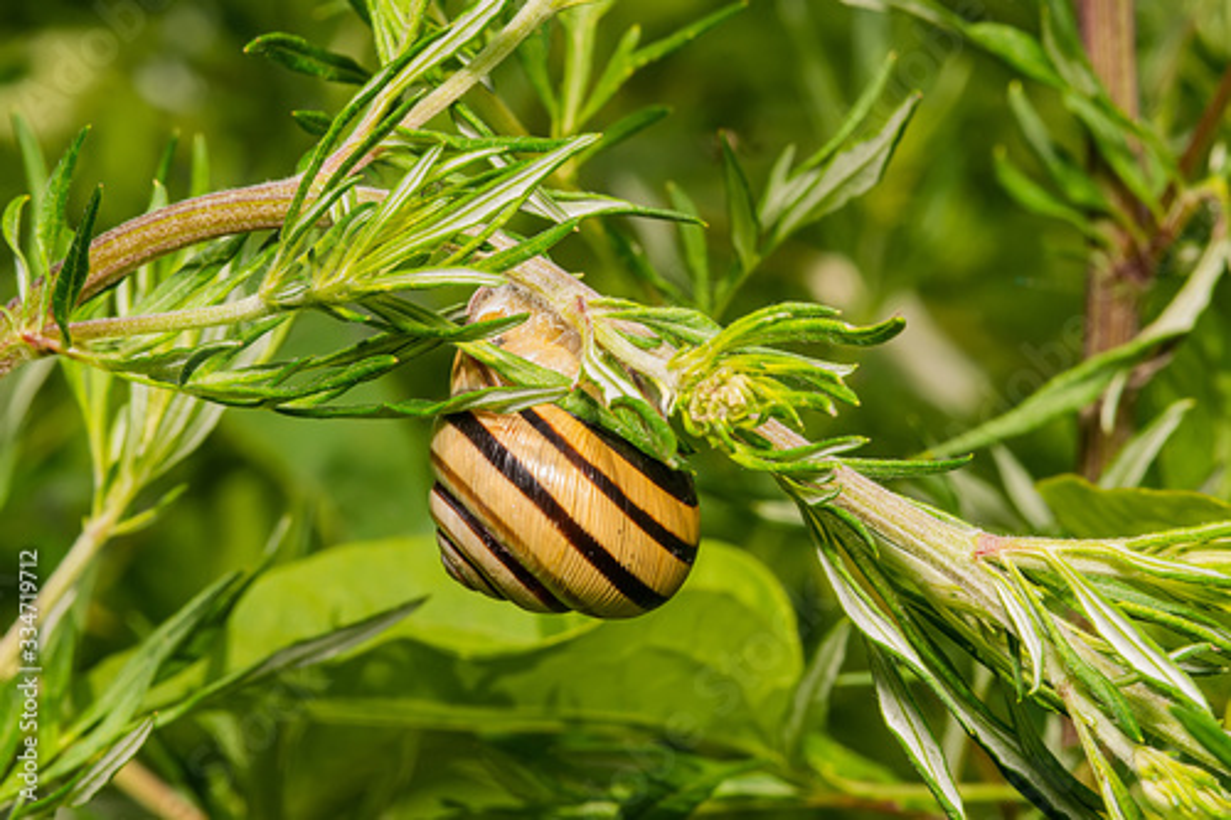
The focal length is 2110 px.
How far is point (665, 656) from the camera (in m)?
0.20
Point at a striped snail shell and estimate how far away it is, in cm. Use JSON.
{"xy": [555, 493], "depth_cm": 15.4}
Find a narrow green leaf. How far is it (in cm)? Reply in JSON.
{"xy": [958, 698], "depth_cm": 15.1}
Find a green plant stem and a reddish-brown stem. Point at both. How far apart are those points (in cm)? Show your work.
Green plant stem: at (173, 321), depth ≈ 14.2 cm
Reddish-brown stem: at (185, 230), depth ≈ 14.4 cm
Offset across the image ≈ 0.6 cm
Depth offset = 14.4 - 14.2 = 0.2 cm
Straight-line distance = sqrt(offset across the image^2 + depth offset^2) = sqrt(0.6^2 + 0.2^2) = 0.6 cm
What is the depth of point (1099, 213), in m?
0.22
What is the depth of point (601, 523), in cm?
15.3
